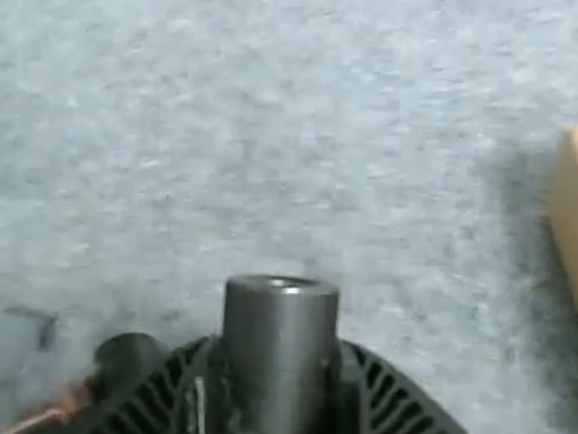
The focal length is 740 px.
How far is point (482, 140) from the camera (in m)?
0.285
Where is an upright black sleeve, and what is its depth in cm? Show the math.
Position in the image: (270, 388)
Opposite edges: (205, 396), (341, 396)
Apparent span = 341 - 205 = 136 px
Physical span ≈ 2.2 cm
Distance from the camera = focal length · physical span / apparent span = 740 · 2.2 / 136 = 12.0 cm
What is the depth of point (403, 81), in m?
0.311
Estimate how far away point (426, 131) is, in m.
0.289
